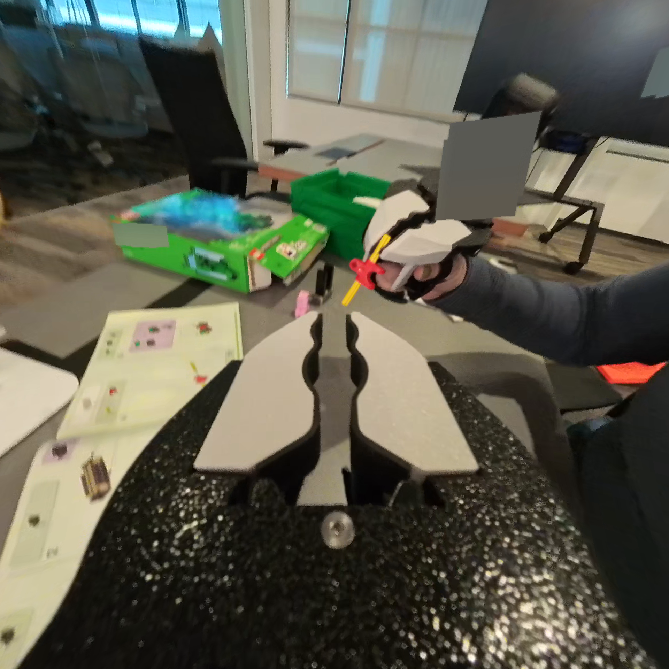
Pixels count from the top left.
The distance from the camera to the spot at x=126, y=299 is 44 cm.
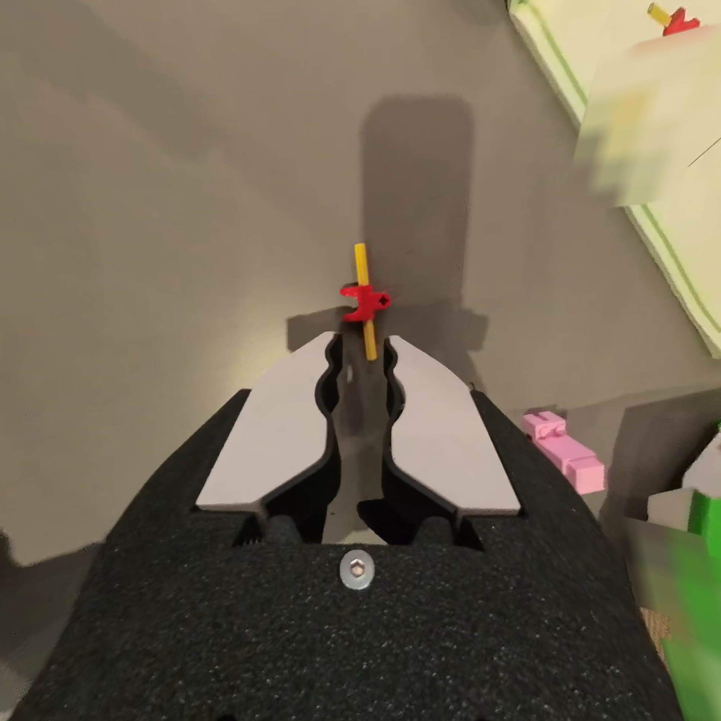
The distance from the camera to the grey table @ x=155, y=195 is 13 cm.
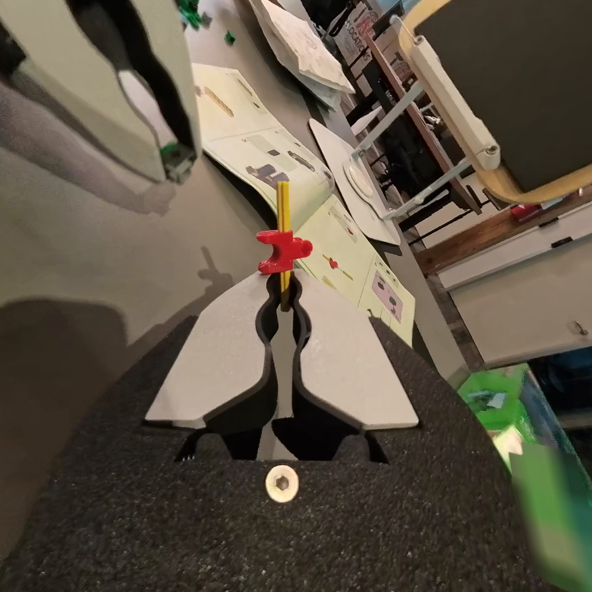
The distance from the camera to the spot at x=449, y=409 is 7 cm.
